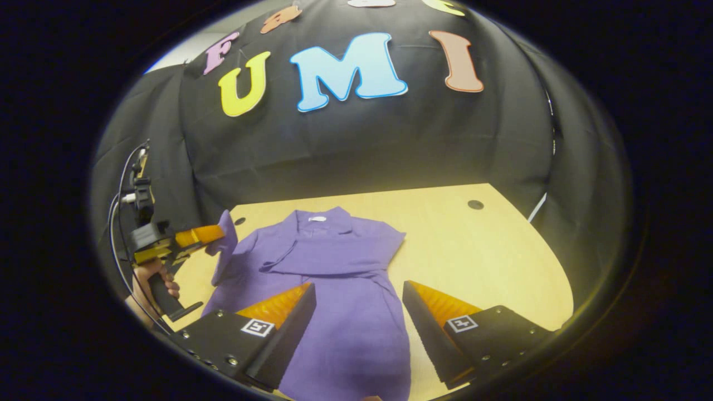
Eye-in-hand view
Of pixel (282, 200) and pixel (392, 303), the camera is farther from pixel (282, 200).
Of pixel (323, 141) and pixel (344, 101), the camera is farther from pixel (323, 141).
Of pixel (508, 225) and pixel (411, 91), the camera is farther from pixel (411, 91).
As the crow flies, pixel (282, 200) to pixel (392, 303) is 61.5 cm.
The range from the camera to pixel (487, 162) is 48.2 cm.
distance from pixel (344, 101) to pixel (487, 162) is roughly 52.0 cm
